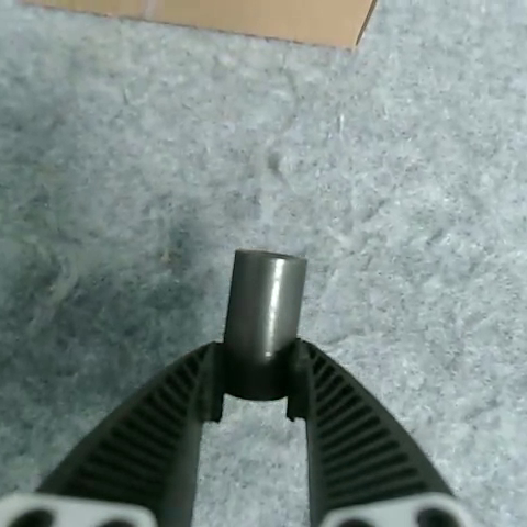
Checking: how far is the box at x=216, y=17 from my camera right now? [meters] Maybe 0.212 m.
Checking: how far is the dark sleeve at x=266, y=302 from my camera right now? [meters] Maybe 0.123 m.
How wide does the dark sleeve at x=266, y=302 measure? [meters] roughly 0.019 m
